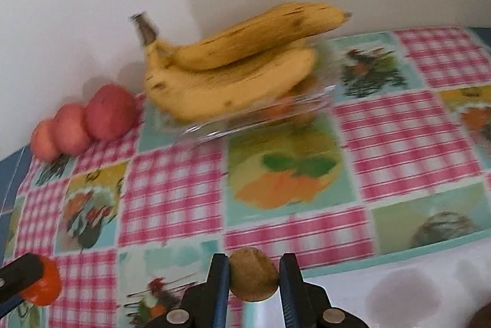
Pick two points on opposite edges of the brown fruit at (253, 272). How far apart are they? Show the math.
Actual size ≈ 2.4 cm
Edges: (252, 247), (255, 302)
Apparent size = √((255 - 252)² + (302 - 247)²) = 55 px
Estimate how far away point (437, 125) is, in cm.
23.7
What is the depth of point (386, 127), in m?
0.253
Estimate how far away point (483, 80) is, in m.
0.247
